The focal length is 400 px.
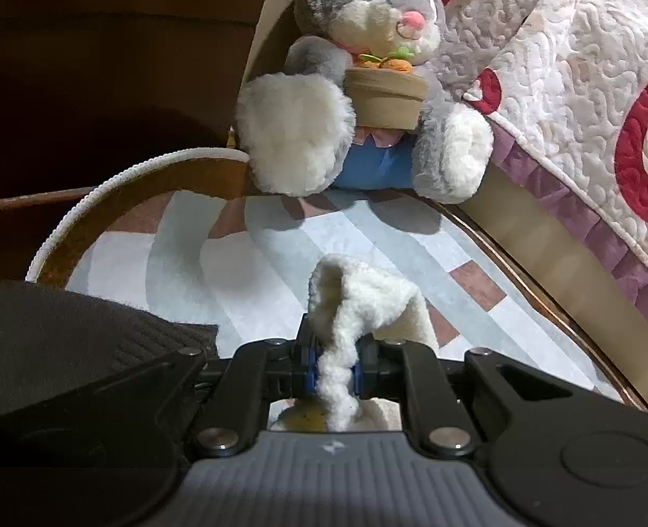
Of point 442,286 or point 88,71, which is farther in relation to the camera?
point 442,286

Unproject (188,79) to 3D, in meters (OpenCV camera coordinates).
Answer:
(-0.095, -0.126, 0.244)

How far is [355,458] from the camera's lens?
2.40 inches

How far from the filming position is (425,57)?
0.420m

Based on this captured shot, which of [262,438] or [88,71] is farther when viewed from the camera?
[88,71]

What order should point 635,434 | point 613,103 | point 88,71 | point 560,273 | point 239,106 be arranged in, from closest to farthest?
point 635,434 < point 88,71 < point 239,106 < point 613,103 < point 560,273

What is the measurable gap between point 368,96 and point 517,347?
317 mm

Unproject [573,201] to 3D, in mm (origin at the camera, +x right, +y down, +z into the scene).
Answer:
(336, -78, 456)

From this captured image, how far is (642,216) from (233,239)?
493 mm

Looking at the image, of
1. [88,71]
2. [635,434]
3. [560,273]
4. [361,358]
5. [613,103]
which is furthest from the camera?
[560,273]

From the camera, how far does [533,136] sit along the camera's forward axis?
458 mm

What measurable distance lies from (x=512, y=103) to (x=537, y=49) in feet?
0.274

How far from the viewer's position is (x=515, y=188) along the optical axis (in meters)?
0.525

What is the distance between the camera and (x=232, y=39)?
0.239 metres

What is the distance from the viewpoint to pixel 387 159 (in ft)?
1.533

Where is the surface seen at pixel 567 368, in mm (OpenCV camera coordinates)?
(296, 134, 409)

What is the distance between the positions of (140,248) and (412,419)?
9.93 inches

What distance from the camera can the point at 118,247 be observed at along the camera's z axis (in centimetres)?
24.9

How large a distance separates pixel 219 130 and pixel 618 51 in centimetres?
49.7

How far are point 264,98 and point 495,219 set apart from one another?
403mm

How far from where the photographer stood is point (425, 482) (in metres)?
0.054

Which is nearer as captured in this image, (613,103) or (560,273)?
(613,103)

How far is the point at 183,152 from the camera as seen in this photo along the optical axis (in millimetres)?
244
